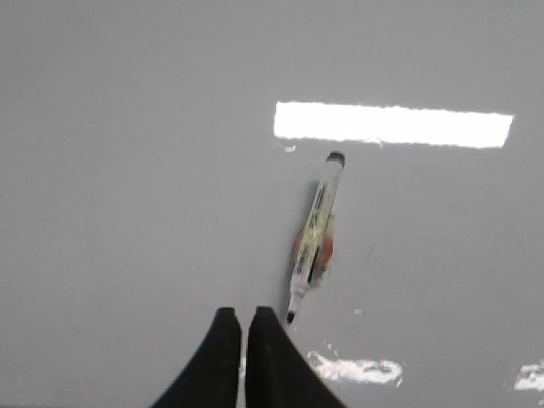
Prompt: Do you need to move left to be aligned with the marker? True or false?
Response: False.

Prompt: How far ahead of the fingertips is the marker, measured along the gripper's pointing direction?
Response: About 0.22 m.

